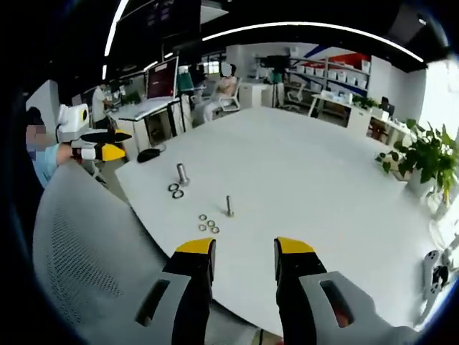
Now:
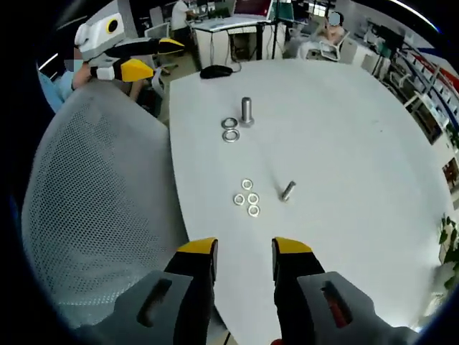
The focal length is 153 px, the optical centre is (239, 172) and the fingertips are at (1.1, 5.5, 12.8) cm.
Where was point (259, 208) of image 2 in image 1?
[218, 228]
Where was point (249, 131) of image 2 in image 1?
[189, 187]
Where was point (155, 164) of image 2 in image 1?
[128, 227]
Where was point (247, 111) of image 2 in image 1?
[182, 173]
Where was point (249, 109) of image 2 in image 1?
[184, 172]
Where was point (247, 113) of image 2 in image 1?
[183, 175]
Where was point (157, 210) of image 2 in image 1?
[141, 254]
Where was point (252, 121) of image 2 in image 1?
[188, 180]
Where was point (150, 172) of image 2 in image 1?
[129, 232]
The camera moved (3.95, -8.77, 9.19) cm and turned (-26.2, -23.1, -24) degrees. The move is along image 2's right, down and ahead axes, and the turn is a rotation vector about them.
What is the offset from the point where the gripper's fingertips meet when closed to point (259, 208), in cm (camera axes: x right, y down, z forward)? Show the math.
Same point in image 1: (218, 228)
Lens distortion: small
Without the rotation = (218, 228) rotated by (26.2, 23.1, 24) degrees = (274, 157)
Shift in y = 157 − 208 = -51 px
Pixels from centre = 157 − 172 = -15 px
Depth = (focal length × move down − pixels from centre × move ahead) / shift = (153 × (-8.77) − (-15) × 9.19) / (-51) = (-1341.81 − (-137.85)) / (-51) = -1203.96 / (-51) = 23.6 cm
Right of the camera ≈ 3.2 cm
Down from the camera ≈ 5.7 cm
Offset = (right, down, depth) − fingertips = (3.2, 5.7, 23.6) − (1.1, 5.5, 12.8) = (2.1, 0.2, 10.8) cm
Would closing now pinch that exact spot? no
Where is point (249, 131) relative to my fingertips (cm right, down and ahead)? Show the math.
Same point in image 1: (189, 187)
Lens distortion: small
Without the rotation = (189, 187) rotated by (26.2, 23.1, 24) degrees = (264, 107)
Shift in y = 107 − 131 = -24 px
Pixels from centre = 107 − 172 = -65 px
Depth = (focal length × move down − pixels from centre × move ahead) / shift = (153 × (-8.77) − (-65) × 9.19) / (-24) = (-1341.81 − (-597.35)) / (-24) = -744.46 / (-24) = 31.0 cm
Right of the camera ≈ 2.1 cm
Down from the camera ≈ -8.6 cm
Offset = (right, down, depth) − fingertips = (2.1, -8.6, 31.0) − (1.1, 5.5, 12.8) = (1.0, -14.1, 18.2) cm
Would closing now pinch that exact spot? no
